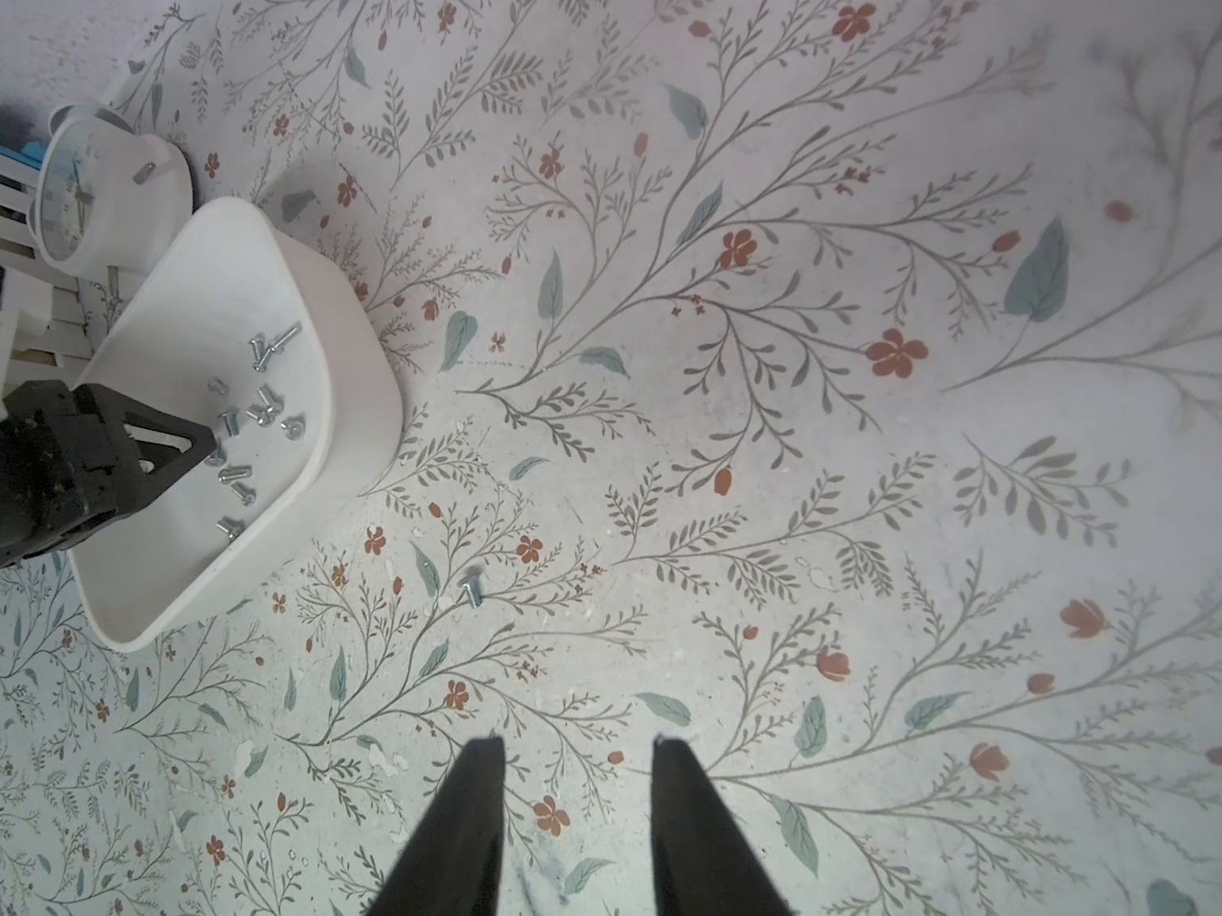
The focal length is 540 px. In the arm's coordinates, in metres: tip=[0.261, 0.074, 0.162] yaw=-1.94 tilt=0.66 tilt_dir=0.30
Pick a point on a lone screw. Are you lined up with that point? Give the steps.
Lone screw: pixel (471, 589)
Where the gripper would land if lowered vertically: (731, 606)
Error right in the image ≈ -0.132 m
Error up in the image ≈ -0.003 m
Image right, in the arm's axes = (cos(yaw), sin(yaw)) = (cos(-1.94), sin(-1.94)) = (-0.361, -0.933)
Image up, in the arm's axes = (-sin(yaw), cos(yaw)) = (0.933, -0.361)
Move = error right × image right + error up × image up = -0.132 × (-0.361, -0.933) + (-0.003) × (0.933, -0.361) = (0.045, 0.124) m
Target = tip + move = (0.261, 0.074) + (0.045, 0.124) = (0.306, 0.198) m
Distance to move = √(0.045² + 0.124²) = 0.132 m
Lined up (within 0.02 m)? 0.132 ≥ 0.02, so no
